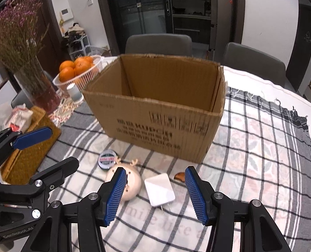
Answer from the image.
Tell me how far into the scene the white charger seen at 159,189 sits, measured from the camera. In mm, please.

About 217 millimetres

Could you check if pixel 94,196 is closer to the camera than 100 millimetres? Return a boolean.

True

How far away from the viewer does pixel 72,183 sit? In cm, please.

About 25.4 centimetres

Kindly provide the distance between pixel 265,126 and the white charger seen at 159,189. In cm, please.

About 34.4 centimetres

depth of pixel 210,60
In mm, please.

About 1488 millimetres

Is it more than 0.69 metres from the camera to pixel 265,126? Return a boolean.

False

